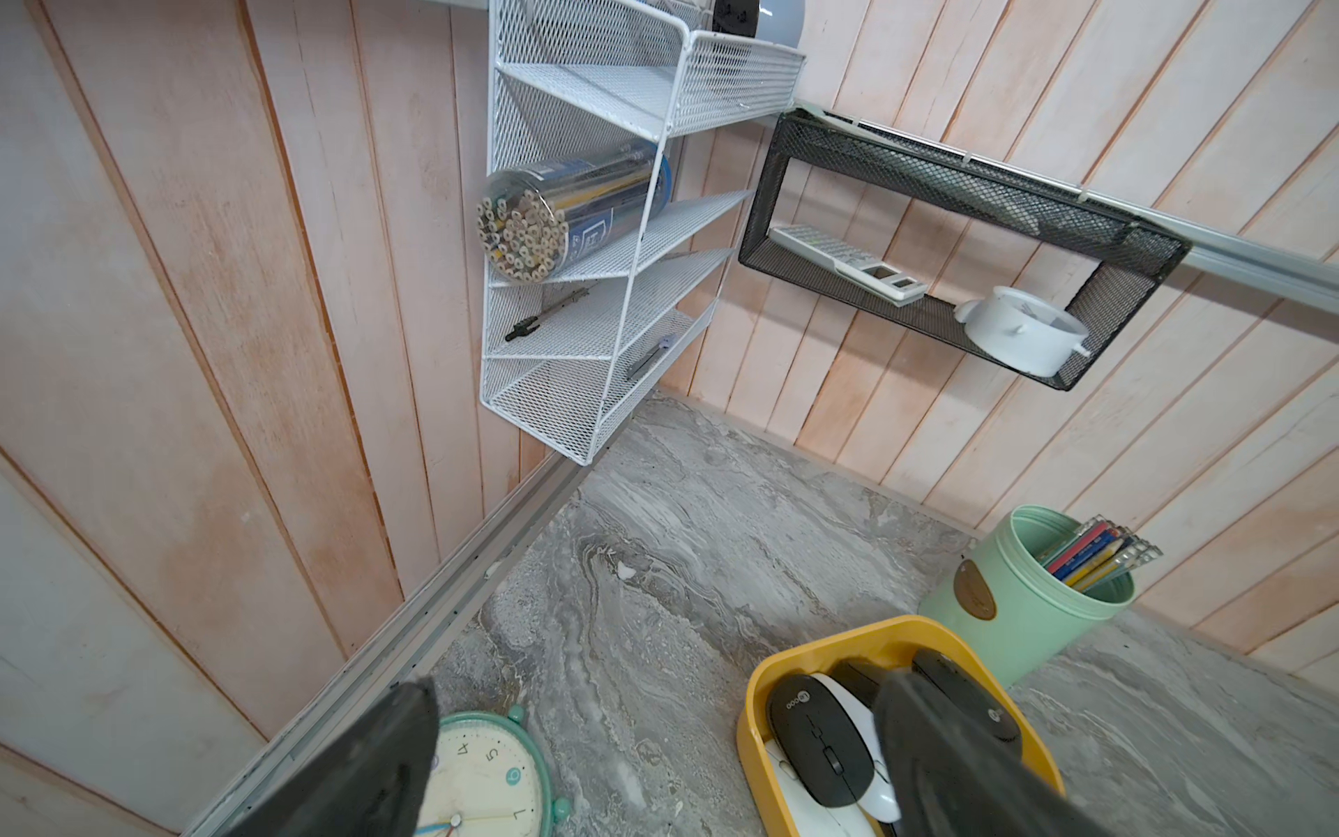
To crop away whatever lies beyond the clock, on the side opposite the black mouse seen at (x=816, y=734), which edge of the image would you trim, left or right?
left

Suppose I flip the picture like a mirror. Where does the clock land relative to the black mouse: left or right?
right

